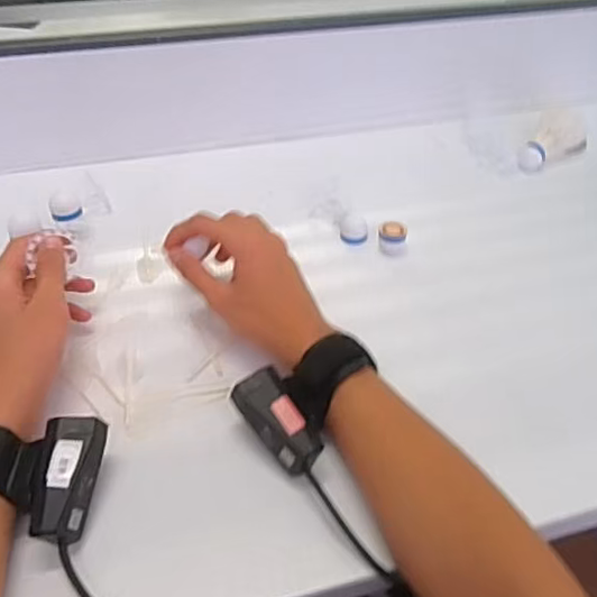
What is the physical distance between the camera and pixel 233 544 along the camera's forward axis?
427 mm

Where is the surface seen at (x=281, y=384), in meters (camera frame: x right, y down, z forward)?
(-0.011, 0.057, 0.449)

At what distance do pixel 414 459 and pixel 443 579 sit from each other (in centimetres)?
6.3

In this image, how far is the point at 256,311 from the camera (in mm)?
482

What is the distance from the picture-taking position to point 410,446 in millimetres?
387

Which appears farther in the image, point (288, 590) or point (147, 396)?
point (147, 396)

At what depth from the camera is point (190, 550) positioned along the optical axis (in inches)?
16.69

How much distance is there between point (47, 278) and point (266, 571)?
0.830ft

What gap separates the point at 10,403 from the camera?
43.6 cm

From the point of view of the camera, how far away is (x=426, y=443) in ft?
1.279

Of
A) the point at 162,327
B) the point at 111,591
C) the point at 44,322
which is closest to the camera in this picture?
the point at 111,591

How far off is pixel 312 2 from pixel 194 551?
91.3 cm

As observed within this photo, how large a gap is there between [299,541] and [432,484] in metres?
0.104

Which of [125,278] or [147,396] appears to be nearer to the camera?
[147,396]

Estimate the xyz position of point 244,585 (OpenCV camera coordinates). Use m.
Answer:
(-0.031, 0.170, 0.409)

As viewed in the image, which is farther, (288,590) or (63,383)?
(63,383)

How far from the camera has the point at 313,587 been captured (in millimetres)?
403

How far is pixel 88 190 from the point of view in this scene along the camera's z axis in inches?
25.60

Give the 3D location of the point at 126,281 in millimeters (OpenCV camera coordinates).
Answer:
(-151, -18, 584)

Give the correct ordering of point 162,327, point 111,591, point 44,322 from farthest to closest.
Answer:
1. point 162,327
2. point 44,322
3. point 111,591

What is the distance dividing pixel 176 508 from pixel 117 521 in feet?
0.119

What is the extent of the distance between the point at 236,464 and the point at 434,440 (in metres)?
0.144

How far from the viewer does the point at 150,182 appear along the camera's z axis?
0.722 m
